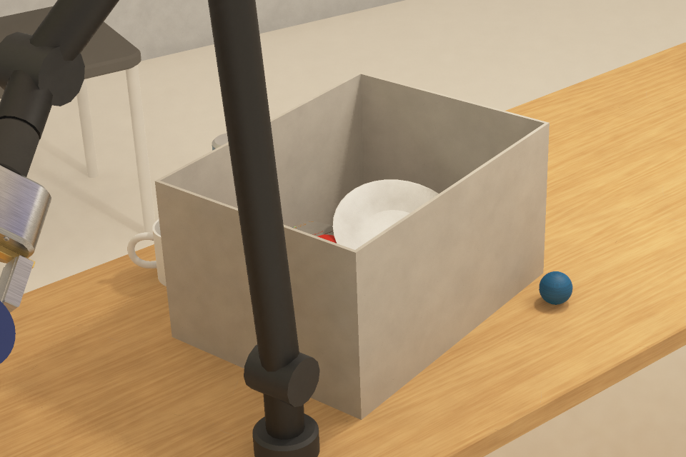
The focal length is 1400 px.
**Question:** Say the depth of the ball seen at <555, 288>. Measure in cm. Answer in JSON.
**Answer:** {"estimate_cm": 178}

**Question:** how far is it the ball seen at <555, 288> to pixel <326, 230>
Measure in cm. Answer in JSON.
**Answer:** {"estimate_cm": 31}

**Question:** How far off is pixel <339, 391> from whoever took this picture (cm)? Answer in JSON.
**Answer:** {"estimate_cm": 161}

